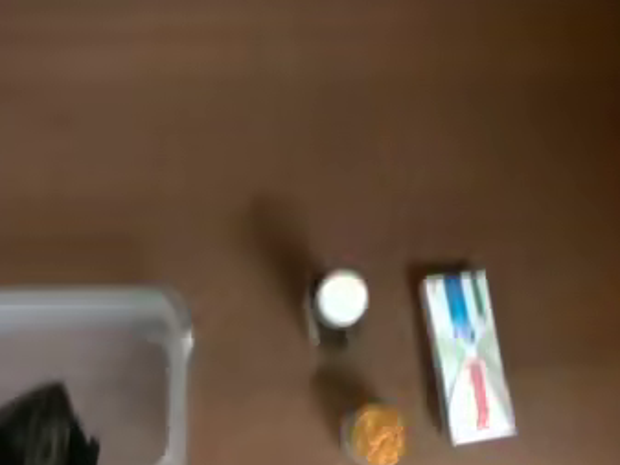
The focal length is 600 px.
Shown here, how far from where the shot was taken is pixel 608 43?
564 mm

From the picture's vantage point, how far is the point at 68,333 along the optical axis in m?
0.461

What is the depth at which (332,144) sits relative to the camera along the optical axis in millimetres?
514

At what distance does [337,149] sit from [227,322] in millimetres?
170

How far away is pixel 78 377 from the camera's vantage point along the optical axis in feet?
1.489

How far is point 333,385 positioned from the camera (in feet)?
1.518

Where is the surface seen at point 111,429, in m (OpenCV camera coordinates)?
(-0.140, 0.139, 0.446)

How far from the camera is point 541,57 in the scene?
0.552m

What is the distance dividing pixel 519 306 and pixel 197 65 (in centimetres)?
34.5

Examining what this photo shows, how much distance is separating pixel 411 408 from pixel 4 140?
38.7 centimetres

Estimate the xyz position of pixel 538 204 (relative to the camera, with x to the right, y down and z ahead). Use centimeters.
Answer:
(20.3, -2.4, 51.2)

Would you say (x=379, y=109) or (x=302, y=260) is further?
(x=379, y=109)

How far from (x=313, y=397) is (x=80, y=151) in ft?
0.890

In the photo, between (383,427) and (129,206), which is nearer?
(383,427)

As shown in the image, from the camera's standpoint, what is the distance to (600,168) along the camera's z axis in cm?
52.7

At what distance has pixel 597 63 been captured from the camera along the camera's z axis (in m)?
0.556

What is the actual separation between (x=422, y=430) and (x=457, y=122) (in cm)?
26.5

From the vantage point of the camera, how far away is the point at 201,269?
1.569 feet

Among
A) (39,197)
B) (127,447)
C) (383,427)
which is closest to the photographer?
(383,427)

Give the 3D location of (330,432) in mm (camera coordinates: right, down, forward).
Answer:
(16, 149, 454)

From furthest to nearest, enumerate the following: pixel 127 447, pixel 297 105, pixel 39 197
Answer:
pixel 297 105, pixel 39 197, pixel 127 447

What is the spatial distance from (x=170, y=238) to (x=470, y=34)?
0.335 m

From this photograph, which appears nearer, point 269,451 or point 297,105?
point 269,451
